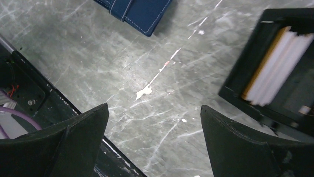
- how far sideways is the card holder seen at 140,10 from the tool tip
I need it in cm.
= 2.1 left
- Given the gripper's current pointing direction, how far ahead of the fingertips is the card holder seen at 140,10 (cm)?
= 13.5
